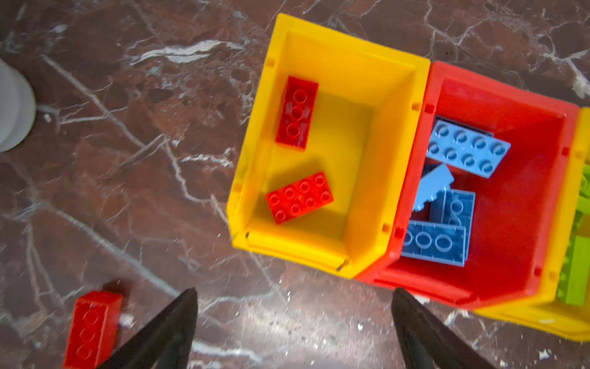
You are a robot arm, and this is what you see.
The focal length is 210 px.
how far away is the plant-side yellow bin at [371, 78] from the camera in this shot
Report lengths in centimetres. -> 17.9 cm
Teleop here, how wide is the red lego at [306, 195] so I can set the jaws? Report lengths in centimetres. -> 3.1 cm
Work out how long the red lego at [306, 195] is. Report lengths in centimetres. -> 6.2 cm
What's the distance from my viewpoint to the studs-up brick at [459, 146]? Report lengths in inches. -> 7.6 in
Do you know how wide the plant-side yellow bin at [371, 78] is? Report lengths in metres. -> 0.120 m
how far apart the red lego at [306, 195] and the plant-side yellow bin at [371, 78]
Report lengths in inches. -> 4.5 in
